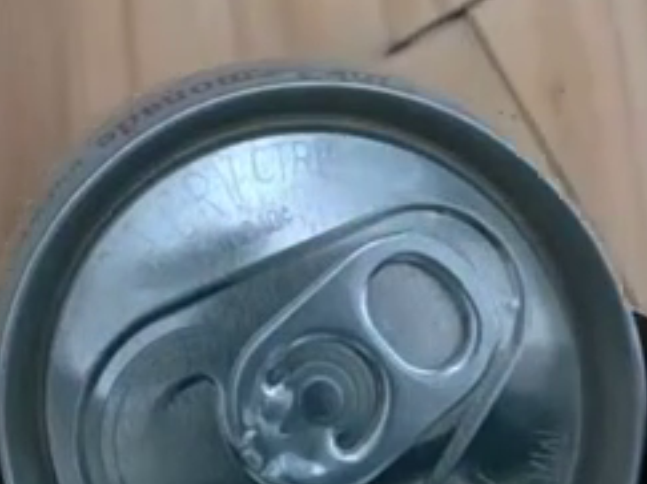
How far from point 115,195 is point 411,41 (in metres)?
0.27

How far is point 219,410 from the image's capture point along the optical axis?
0.237ft

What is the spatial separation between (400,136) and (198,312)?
0.02 meters

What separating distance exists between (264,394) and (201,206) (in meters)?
0.02

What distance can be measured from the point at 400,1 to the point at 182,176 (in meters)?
0.27

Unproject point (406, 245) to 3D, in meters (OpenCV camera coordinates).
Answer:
(0.007, 0.000, 0.076)

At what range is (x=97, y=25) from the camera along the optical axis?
285mm

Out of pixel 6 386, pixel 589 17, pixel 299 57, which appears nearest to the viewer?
pixel 6 386

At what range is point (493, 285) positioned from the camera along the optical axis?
0.08 meters

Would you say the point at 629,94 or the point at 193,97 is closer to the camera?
the point at 193,97

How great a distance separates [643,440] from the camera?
88 millimetres

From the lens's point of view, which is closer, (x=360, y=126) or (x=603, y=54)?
(x=360, y=126)

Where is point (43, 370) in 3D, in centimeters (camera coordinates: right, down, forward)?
(-2.4, 1.1, 7.1)

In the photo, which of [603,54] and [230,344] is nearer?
[230,344]

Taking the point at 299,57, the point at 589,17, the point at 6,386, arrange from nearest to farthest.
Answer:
the point at 6,386 → the point at 299,57 → the point at 589,17

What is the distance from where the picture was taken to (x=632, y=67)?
0.35 meters

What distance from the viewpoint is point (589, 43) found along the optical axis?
0.35 meters

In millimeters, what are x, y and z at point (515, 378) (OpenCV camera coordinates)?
(16, 12, 79)

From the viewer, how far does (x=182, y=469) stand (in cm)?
7.2

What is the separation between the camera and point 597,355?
8.3 cm

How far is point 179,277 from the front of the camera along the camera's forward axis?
0.07 metres

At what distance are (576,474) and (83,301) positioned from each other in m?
0.05

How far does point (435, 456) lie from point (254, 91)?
0.114 feet
